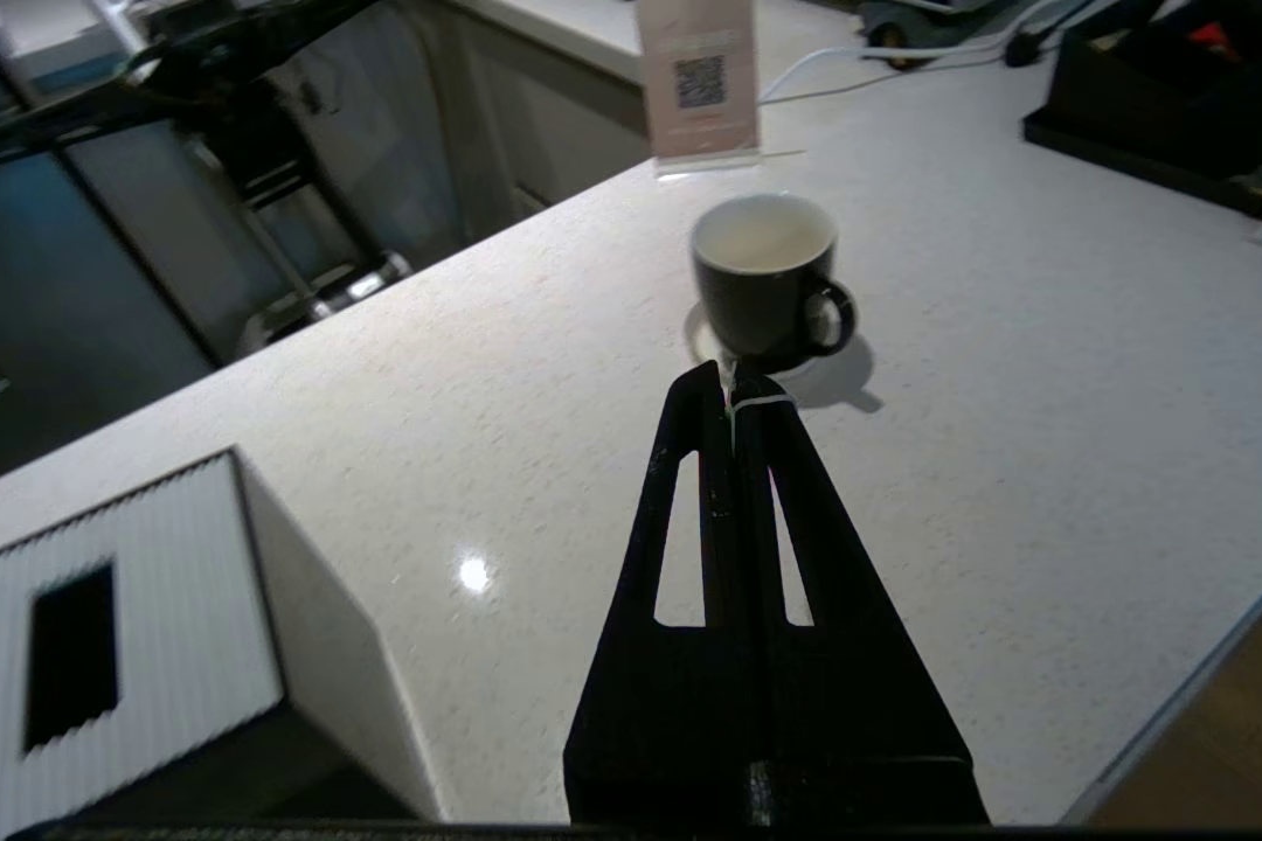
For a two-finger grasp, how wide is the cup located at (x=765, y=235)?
8.2 cm

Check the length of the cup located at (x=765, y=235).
11.7 cm

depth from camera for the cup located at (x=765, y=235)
50.5 cm

